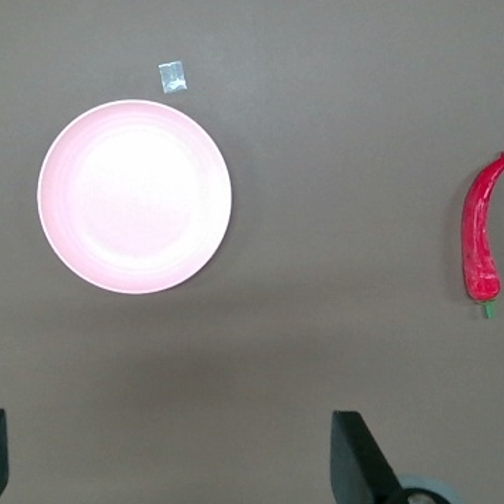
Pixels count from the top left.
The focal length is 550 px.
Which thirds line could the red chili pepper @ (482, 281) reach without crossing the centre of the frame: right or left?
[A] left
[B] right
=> [B] right
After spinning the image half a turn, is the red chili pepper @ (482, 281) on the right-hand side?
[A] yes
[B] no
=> [B] no
